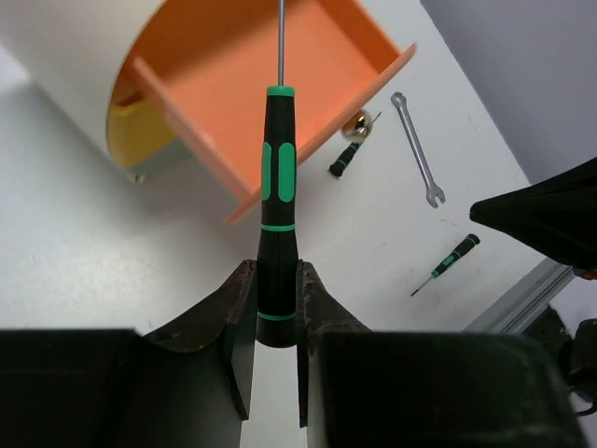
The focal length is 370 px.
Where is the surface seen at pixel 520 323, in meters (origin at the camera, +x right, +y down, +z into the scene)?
(0.332, 0.139, 0.527)

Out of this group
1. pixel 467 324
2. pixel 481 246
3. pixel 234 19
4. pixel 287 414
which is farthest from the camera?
pixel 481 246

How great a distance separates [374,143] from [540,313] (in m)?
0.36

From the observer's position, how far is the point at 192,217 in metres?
0.40

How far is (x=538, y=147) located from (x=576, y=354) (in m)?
0.39

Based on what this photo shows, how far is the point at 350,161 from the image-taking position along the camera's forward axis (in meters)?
0.51

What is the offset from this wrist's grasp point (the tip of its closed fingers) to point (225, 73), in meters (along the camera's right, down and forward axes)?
(-0.042, -0.127, 0.112)

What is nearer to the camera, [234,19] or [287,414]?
[234,19]

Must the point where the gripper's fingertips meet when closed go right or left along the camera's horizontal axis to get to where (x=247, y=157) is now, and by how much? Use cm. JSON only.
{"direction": "left", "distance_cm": 2.4}

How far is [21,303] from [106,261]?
77 mm

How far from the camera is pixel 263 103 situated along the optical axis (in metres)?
0.27

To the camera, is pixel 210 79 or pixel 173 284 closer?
pixel 210 79

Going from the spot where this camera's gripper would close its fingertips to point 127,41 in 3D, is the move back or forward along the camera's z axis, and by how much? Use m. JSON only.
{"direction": "forward", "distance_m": 0.047}

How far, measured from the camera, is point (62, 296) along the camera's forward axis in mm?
338

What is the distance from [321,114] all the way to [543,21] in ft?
1.77

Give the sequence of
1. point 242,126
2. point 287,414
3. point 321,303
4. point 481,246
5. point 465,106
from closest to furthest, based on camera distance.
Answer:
point 321,303 → point 242,126 → point 287,414 → point 481,246 → point 465,106

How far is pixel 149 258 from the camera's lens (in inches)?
14.80

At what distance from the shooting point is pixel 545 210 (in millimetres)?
256

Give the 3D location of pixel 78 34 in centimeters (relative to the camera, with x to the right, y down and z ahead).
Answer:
(-12.1, -11.0, 20.6)

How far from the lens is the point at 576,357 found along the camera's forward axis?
424 mm

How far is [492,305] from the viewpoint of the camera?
532mm

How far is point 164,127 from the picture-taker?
11.30 inches

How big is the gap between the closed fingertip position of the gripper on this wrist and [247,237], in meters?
0.28

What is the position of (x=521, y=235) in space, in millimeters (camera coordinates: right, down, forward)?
(177, 6, 279)

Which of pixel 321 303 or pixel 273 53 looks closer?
pixel 321 303

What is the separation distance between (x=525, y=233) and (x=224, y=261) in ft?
0.93

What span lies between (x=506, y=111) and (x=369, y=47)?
0.49 m
